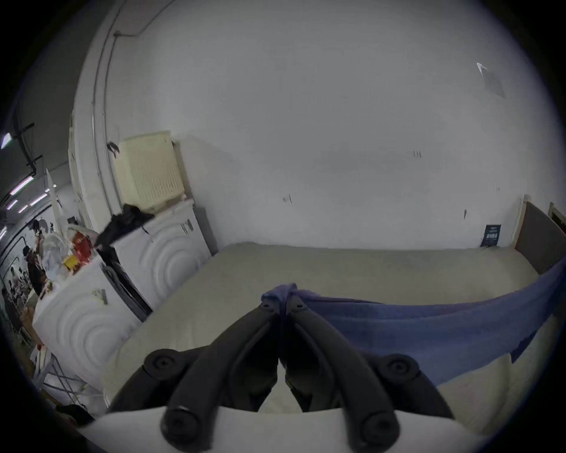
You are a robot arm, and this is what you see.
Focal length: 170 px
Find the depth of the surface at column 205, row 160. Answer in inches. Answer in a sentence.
From where the picture was taken, the surface at column 205, row 160 is about 35.4in away.
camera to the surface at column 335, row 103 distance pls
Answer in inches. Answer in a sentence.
From the lens, the surface at column 335, row 103 is about 21.9in away.
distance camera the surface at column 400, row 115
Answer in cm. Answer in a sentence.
In this image, the depth of the surface at column 400, row 115 is roughly 47.8cm.
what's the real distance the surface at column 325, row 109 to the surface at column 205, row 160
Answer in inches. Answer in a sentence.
The estimated distance from the surface at column 205, row 160 to the surface at column 325, row 109 is 29.0in.
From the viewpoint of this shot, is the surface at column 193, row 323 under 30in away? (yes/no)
Yes.
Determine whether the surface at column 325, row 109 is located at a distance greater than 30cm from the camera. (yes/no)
Yes.
